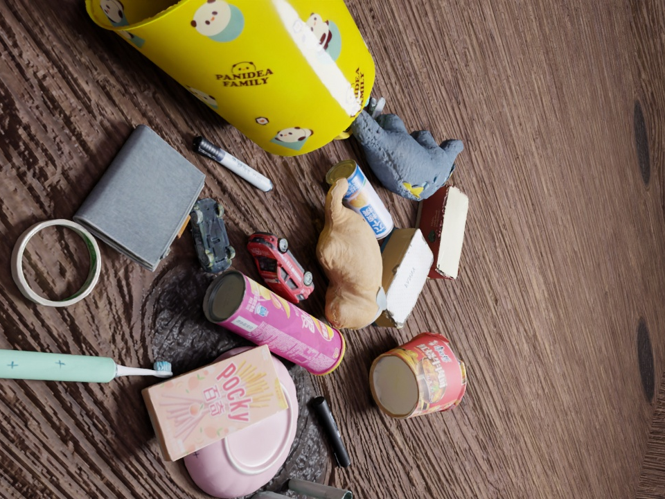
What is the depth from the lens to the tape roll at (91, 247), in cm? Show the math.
Edge pixels: (10, 263), (101, 263)
Physical size parallel to the image plane ≈ 8.9 cm
Apparent size = 101 - 10 = 91 px
Focal length ≈ 640 px
Depth = focal length × physical size / apparent size = 640 × 8.9 / 91 = 62.6 cm
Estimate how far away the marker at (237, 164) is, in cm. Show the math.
Edge pixels: (193, 140), (273, 188)
Physical size parallel to the image plane ≈ 11.8 cm
Apparent size = √((273 - 193)² + (188 - 140)²) = 93 px
Depth = focal length × physical size / apparent size = 640 × 11.8 / 93 = 81.2 cm
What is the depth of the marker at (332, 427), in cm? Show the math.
Edge pixels: (315, 397), (348, 466)
Physical size parallel to the image plane ≈ 11.6 cm
Apparent size = √((348 - 315)² + (466 - 397)²) = 76 px
Depth = focal length × physical size / apparent size = 640 × 11.6 / 76 = 97.7 cm
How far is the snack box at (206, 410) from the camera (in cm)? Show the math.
Edge pixels: (152, 426), (278, 378)
Physical size parallel to the image plane ≈ 15.7 cm
Apparent size = √((278 - 152)² + (426 - 378)²) = 135 px
Depth = focal length × physical size / apparent size = 640 × 15.7 / 135 = 74.4 cm
